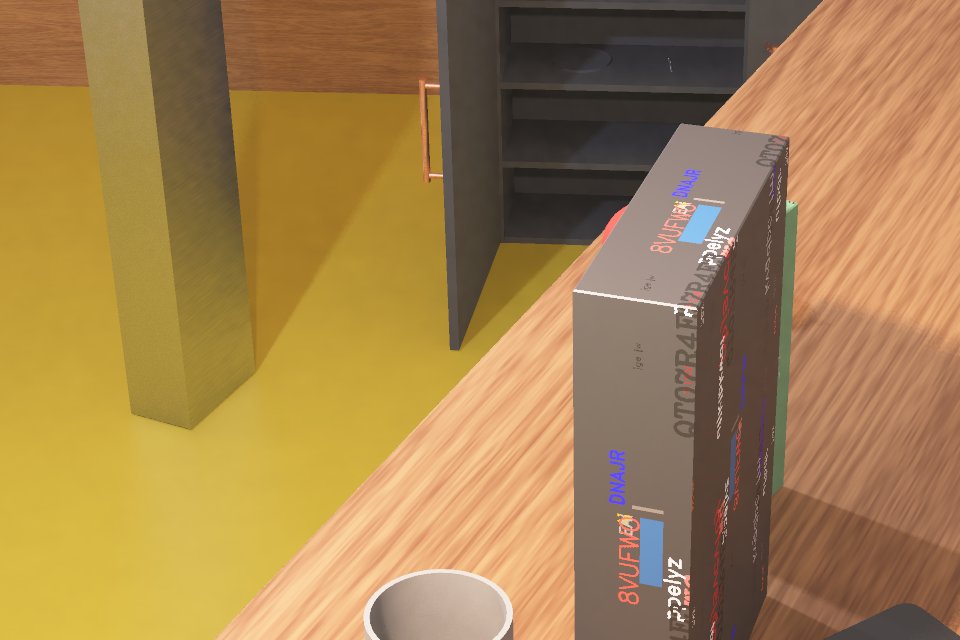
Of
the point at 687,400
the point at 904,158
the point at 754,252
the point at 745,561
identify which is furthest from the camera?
the point at 904,158

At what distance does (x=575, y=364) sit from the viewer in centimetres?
97.6

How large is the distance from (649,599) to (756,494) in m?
0.147

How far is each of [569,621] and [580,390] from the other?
27.4cm

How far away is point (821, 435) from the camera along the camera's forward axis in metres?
1.376

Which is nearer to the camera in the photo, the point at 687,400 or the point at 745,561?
the point at 687,400

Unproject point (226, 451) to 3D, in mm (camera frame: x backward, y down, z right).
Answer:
(-2947, 181, -348)

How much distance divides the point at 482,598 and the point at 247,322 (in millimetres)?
2011

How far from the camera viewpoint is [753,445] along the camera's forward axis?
112.1 cm

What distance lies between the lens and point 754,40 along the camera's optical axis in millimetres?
3065

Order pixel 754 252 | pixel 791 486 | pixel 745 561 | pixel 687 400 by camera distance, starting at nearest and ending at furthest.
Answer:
1. pixel 687 400
2. pixel 754 252
3. pixel 745 561
4. pixel 791 486

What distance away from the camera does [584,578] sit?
1.035 meters

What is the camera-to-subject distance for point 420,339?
10.479 ft

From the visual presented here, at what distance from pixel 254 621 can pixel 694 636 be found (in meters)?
0.295

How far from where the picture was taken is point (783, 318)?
1.257 meters

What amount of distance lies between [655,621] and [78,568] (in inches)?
70.90

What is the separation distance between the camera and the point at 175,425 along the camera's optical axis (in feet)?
9.861

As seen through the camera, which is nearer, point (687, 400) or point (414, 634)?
point (687, 400)

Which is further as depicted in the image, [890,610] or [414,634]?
[890,610]

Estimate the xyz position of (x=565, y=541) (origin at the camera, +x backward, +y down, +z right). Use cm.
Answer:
(-128.4, 13.3, 5.1)

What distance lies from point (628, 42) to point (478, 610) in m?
2.409

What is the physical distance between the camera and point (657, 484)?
0.993 m

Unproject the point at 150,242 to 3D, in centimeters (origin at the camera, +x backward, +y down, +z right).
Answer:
(-285.9, -10.3, -43.9)
